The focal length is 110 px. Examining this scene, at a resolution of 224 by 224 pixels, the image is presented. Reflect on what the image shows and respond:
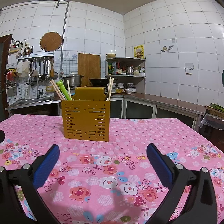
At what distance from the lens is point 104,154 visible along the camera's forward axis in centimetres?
26.4

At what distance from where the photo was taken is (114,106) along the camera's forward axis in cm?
148.4

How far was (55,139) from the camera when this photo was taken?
0.305 meters

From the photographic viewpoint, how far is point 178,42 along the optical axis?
3.692ft

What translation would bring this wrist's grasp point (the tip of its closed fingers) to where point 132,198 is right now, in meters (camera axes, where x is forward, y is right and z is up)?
(0.012, 0.051, -0.114)

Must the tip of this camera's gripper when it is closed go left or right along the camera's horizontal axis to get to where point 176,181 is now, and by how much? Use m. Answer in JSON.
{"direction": "right", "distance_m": 0.055}

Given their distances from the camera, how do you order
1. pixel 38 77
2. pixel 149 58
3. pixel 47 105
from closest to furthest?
pixel 47 105 → pixel 38 77 → pixel 149 58

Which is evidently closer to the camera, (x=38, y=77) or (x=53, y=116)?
(x=53, y=116)

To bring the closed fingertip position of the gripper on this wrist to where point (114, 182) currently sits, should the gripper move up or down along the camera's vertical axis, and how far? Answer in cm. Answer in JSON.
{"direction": "down", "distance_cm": 10.2}

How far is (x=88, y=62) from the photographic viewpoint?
165.6 centimetres

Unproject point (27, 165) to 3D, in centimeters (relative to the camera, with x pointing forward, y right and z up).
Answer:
(5.4, -6.3, -4.2)

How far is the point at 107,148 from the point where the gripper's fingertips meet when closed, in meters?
0.178

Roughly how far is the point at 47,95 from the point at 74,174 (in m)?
1.527

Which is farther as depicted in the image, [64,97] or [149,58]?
[149,58]

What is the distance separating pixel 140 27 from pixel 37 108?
2.276m

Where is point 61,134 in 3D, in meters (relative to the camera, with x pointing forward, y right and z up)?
(0.345, -0.182, -0.082)

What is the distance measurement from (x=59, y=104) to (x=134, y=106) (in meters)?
0.932

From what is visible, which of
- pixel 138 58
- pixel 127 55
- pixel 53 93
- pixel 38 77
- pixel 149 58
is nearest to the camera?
pixel 38 77

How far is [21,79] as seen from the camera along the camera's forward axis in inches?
42.83

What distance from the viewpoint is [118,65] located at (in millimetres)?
1767

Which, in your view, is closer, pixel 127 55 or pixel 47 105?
pixel 47 105

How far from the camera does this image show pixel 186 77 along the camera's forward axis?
1201 millimetres

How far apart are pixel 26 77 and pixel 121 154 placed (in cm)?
166.3

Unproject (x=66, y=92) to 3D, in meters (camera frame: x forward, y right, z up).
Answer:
(0.319, -0.146, 0.065)

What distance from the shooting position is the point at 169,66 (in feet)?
4.541

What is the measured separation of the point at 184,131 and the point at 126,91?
1.464 metres

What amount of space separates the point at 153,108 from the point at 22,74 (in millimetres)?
1746
